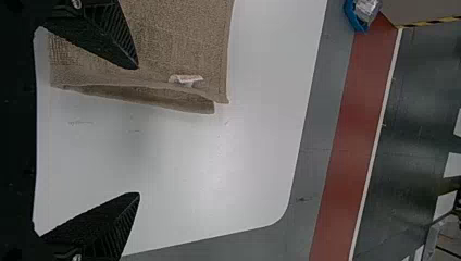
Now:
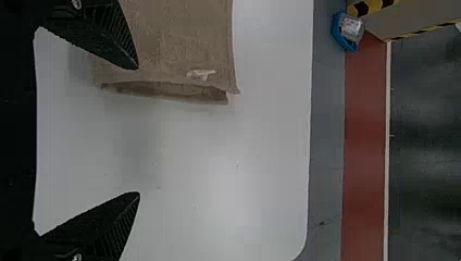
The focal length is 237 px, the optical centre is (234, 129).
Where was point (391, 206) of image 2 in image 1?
[371, 191]
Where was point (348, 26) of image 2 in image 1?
[362, 4]
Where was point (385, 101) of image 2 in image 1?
[384, 90]
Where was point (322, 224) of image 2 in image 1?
[302, 200]
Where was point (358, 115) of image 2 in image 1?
[355, 100]
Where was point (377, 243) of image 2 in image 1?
[351, 223]
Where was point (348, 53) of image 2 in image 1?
[357, 34]
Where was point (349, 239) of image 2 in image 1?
[325, 217]
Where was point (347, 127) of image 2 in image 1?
[342, 111]
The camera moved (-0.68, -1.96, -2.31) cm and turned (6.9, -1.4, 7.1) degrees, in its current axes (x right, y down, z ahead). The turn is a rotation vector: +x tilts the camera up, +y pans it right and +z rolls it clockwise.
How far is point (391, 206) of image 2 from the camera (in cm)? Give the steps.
Same point in image 1: (371, 191)
Lens distortion: small
Without the rotation = (371, 191) rotated by (-6.9, 1.4, -7.1) degrees = (393, 205)
Disparity in x = 393 - 391 = 2 px, too small to triangulate
Estimated depth ≈ 260.7 cm
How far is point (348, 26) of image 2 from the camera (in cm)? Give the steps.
Same point in image 1: (362, 4)
Lens distortion: small
Without the rotation = (362, 4) rotated by (-6.9, 1.4, -7.1) degrees = (348, 23)
Disparity in y = 23 - 26 = -3 px, too small to triangulate
Estimated depth ≈ 188.6 cm
